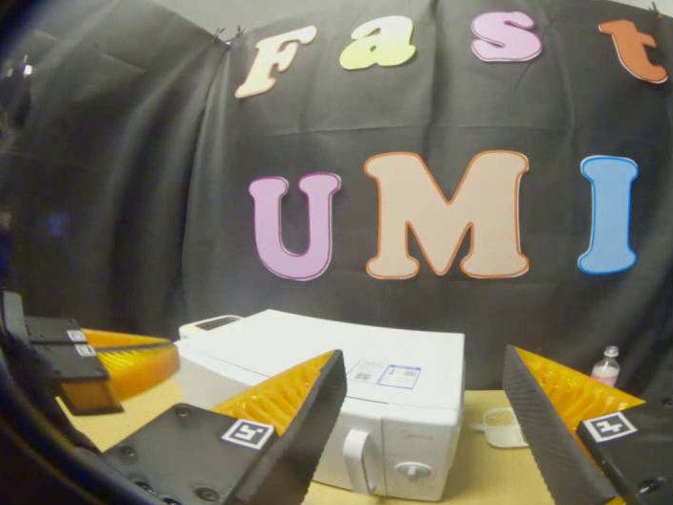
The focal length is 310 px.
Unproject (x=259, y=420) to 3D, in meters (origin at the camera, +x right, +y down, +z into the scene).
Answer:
(-0.032, 0.067, 0.092)

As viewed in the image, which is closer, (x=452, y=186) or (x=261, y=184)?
(x=452, y=186)

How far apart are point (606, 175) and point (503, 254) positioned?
0.325 m

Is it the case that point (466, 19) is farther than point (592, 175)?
Yes

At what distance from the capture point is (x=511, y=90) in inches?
20.61

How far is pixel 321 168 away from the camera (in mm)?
745

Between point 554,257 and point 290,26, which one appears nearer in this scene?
point 554,257

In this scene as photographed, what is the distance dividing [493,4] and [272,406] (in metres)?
1.044

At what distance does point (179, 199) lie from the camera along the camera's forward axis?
939 millimetres

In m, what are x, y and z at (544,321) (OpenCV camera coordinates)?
(0.448, 0.192, 0.552)

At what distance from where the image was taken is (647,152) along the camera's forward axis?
384 millimetres

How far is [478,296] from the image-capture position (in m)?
0.609

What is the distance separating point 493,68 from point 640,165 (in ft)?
1.492

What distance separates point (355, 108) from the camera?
0.698 meters

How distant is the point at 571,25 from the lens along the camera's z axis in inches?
15.80

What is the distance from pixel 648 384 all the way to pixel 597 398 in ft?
2.928

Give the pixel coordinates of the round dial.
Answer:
(414, 471)

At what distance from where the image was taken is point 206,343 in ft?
1.458
